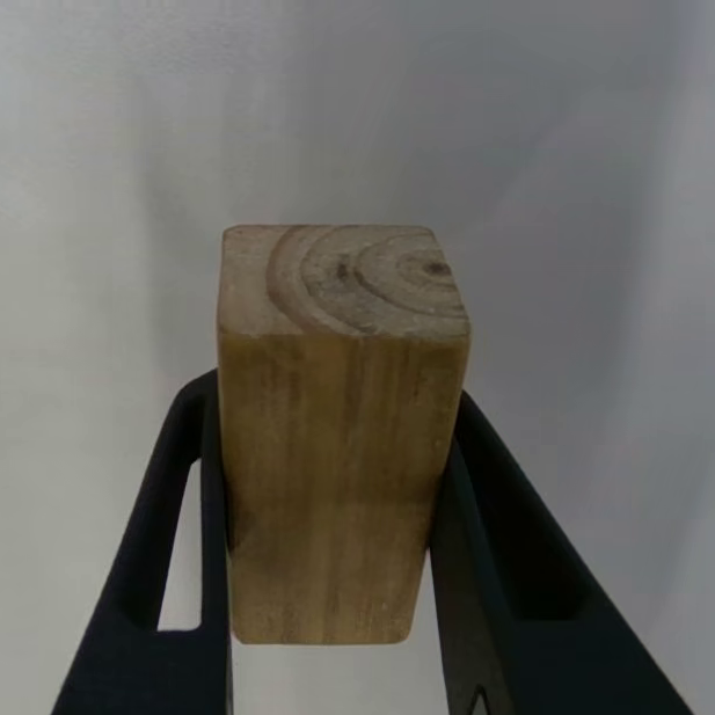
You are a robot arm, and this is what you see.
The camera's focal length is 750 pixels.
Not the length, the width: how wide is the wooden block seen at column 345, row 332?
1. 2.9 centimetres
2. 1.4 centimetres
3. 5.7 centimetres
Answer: 1. 2.9 centimetres
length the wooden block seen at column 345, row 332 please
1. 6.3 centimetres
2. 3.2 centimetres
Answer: 1. 6.3 centimetres
